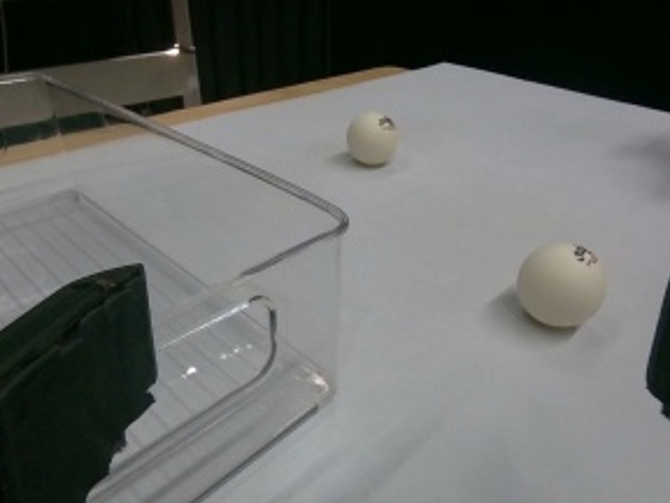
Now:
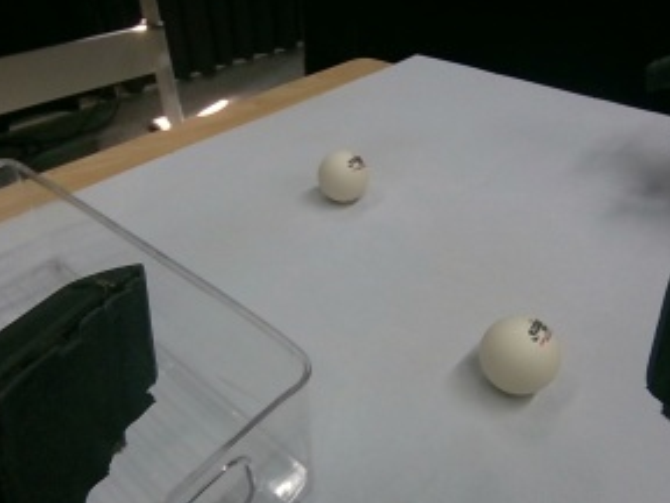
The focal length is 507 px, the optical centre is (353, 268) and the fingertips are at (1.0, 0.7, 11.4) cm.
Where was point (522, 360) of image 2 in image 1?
[567, 282]
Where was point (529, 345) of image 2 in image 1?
[574, 266]
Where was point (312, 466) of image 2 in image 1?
[335, 379]
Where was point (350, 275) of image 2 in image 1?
[378, 223]
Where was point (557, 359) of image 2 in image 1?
[603, 286]
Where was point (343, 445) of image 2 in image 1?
[368, 365]
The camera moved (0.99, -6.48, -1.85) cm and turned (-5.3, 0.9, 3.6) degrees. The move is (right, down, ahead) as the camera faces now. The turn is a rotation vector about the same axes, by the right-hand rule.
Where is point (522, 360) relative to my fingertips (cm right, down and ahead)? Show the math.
In image 1: (567, 282)
Lens distortion: small
Without the rotation = (567, 282) rotated by (5.3, -0.9, -3.6) degrees = (557, 222)
Shift in y = 222 - 360 = -138 px
Pixels from centre = 222 - 268 = -46 px
Depth = (focal length * move down - pixels from centre * move ahead) / shift = (507 * (-6.48) - (-46) * (-1.85)) / (-138) = (-3285.36 - 85.1) / (-138) = -3370.46 / (-138) = 24.4 cm
Right of the camera = (x - centre x) * depth / focal length = (522 - 353) * 24.4 / 507 = 8.1 cm
Down from the camera = (y - centre y) * depth / focal length = (360 - 268) * 24.4 / 507 = 4.4 cm
Offset = (right, down, depth) - fingertips = (8.1, 4.4, 24.4) - (1.0, 0.7, 11.4) = (7.1, 3.7, 13.0) cm
Would the fingertips close on that exact spot? no
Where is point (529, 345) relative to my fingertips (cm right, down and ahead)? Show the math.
In image 1: (574, 266)
Lens distortion: small
Without the rotation = (574, 266) rotated by (5.3, -0.9, -3.6) degrees = (564, 205)
Shift in y = 205 - 345 = -140 px
Pixels from centre = 205 - 268 = -63 px
Depth = (focal length * move down - pixels from centre * move ahead) / shift = (507 * (-6.48) - (-63) * (-1.85)) / (-140) = (-3285.36 - 116.55) / (-140) = -3401.91 / (-140) = 24.3 cm
Right of the camera = (x - centre x) * depth / focal length = (529 - 353) * 24.3 / 507 = 8.4 cm
Down from the camera = (y - centre y) * depth / focal length = (345 - 268) * 24.3 / 507 = 3.7 cm
Offset = (right, down, depth) - fingertips = (8.4, 3.7, 24.3) - (1.0, 0.7, 11.4) = (7.4, 3.0, 12.9) cm
Would the fingertips close on that exact spot? no
